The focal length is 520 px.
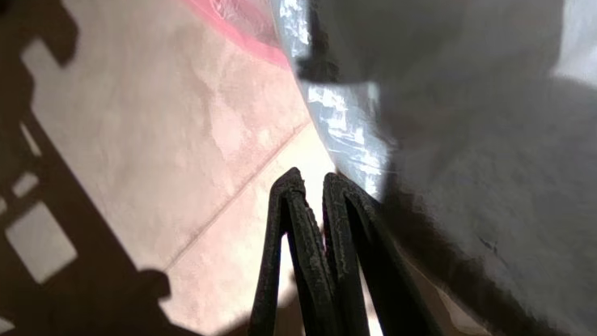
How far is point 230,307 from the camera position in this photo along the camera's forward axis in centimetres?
45.4

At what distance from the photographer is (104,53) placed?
47.3 cm

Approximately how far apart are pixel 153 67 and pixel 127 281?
0.20 meters

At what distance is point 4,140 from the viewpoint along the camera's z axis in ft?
1.75

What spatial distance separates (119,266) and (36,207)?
0.383ft

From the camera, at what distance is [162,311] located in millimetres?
478

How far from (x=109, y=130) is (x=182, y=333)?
0.20m

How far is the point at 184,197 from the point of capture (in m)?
0.46

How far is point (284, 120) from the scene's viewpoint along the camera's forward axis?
41.5 cm

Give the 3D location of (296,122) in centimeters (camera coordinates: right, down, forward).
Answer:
(-0.3, -3.5, 41.2)

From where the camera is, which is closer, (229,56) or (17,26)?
(229,56)

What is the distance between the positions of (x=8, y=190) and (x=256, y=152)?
29.7 centimetres

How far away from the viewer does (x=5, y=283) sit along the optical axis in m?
0.55

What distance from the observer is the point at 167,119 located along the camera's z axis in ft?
1.50

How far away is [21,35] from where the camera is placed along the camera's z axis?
510mm

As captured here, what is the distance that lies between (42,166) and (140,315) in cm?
18.2

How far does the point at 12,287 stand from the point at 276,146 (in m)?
0.35

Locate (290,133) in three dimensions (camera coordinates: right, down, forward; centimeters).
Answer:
(-0.8, -2.6, 41.4)

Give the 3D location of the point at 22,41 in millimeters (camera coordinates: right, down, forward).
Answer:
(-273, -124, 511)
